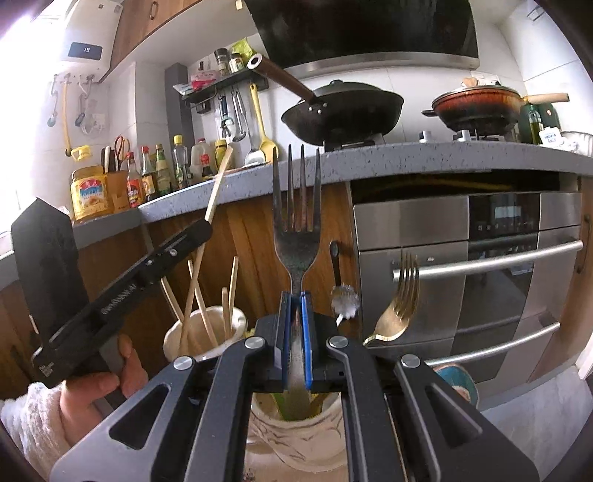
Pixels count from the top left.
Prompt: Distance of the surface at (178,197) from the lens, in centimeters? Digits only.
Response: 39.1

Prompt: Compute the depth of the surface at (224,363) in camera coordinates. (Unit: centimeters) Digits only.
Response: 6.7

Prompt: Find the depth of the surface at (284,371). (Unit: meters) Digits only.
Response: 0.069

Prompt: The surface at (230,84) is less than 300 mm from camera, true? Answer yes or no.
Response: no

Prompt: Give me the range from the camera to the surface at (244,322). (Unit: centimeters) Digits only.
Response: 18.8

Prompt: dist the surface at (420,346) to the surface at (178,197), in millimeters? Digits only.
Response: 571

